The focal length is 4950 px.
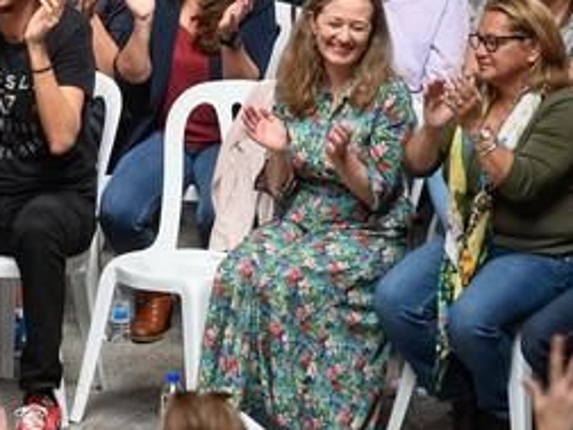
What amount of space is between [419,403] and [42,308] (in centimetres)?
141

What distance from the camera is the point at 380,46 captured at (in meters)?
14.2

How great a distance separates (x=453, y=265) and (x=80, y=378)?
135 cm

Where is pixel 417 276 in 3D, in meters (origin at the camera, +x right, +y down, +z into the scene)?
(0.37, 0.17, 13.98)

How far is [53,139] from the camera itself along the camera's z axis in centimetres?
1427

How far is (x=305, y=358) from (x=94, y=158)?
1.04 m

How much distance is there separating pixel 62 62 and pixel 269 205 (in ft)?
2.56

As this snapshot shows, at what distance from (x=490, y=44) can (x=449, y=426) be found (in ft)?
4.12

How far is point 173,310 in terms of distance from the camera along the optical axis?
16.1 m

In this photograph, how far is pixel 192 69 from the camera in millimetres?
15751

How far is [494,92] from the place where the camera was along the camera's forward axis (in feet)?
46.0

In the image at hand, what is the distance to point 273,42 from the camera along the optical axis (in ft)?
52.3

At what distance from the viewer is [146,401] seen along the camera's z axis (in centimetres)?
1490

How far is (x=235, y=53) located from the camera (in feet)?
51.5

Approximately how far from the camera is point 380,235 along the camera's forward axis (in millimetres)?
14229

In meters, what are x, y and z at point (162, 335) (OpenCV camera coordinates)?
(-0.40, 0.39, 15.85)

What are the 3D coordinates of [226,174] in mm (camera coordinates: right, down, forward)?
(-181, -123, 14859)

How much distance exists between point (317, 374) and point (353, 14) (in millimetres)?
1027
